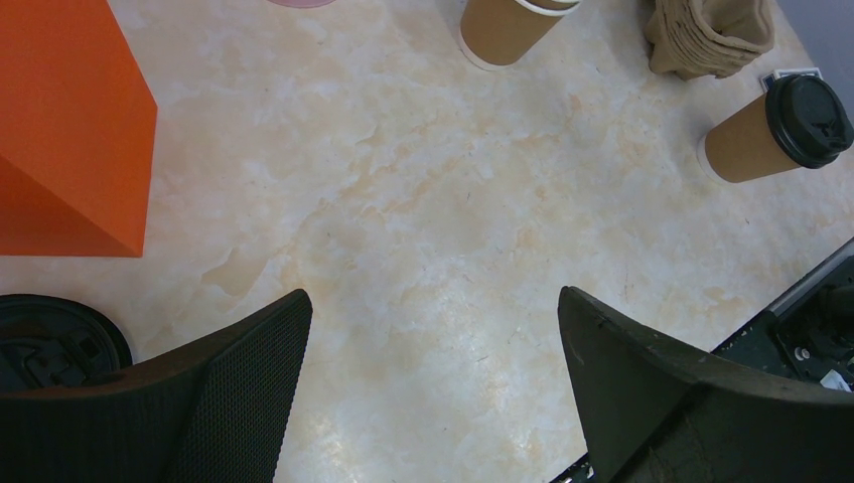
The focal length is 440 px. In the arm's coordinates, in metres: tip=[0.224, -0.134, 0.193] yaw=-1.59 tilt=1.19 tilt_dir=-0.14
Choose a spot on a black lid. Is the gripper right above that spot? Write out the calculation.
Black lid: pixel (805, 111)
Where the gripper would land: (357, 340)
Gap right in the picture ~ 0.372 m
Gap up in the picture ~ 0.204 m
Picture right, in the arm's axes = (cos(yaw), sin(yaw)) = (cos(-1.59), sin(-1.59)) = (-0.019, -1.000)
Picture up, in the arm's axes = (-sin(yaw), cos(yaw)) = (1.000, -0.019)
Move = gap right * picture right + gap up * picture up = 0.372 * (-0.019, -1.000) + 0.204 * (1.000, -0.019) = (0.197, -0.376) m
New position = tip + move = (0.224, -0.134) + (0.197, -0.376) = (0.421, -0.510) m
Distance to move = sqrt(0.197**2 + (-0.376)**2) = 0.424 m
Lined up (within 0.02 m)? 0.424 >= 0.02, so no
